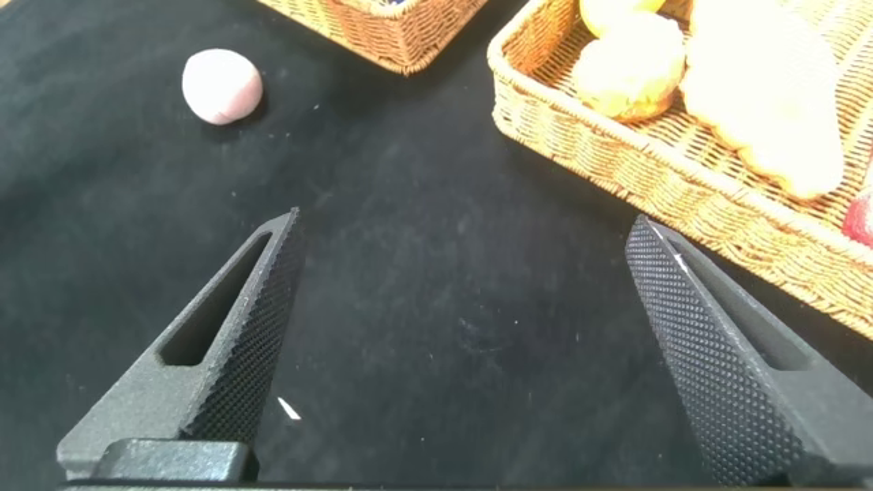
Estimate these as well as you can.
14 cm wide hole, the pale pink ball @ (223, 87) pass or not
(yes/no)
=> Yes.
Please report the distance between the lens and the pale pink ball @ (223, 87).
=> Roughly 39.0 cm.
